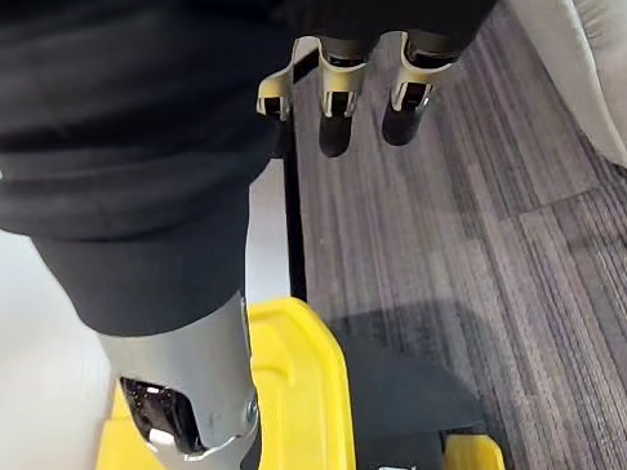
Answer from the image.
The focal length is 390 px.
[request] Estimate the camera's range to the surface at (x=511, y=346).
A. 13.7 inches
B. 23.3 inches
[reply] B
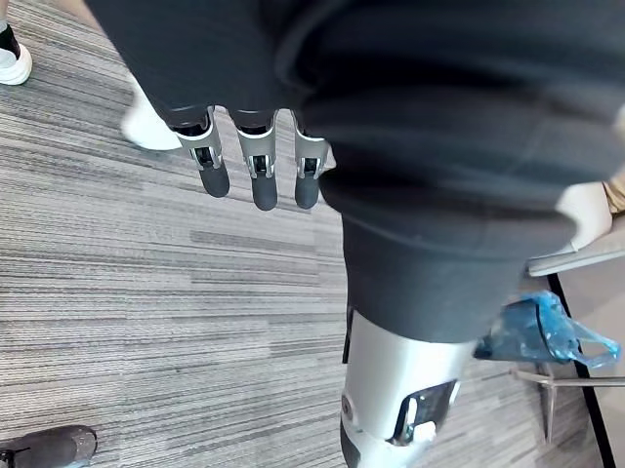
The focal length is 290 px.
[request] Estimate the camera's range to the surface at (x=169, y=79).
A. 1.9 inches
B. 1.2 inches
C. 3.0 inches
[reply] C
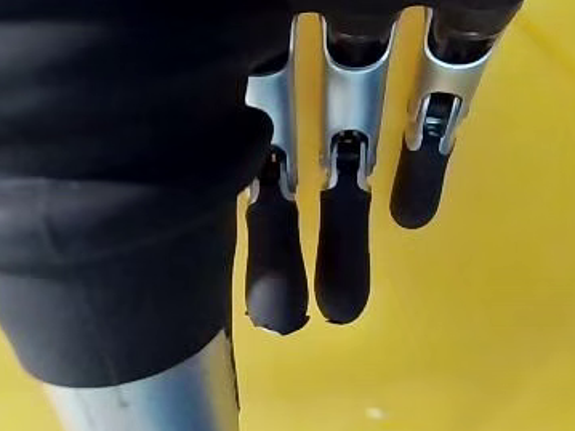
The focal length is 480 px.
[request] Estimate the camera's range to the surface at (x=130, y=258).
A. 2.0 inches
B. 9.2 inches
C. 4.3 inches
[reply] A
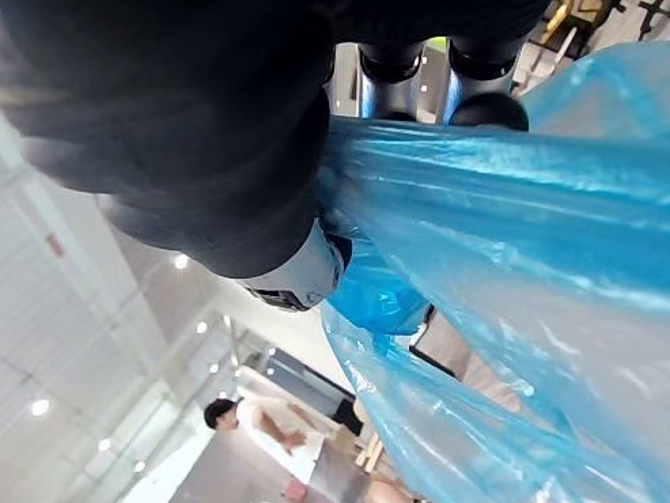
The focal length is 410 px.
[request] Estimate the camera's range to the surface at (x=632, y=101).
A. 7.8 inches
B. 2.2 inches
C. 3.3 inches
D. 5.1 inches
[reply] A
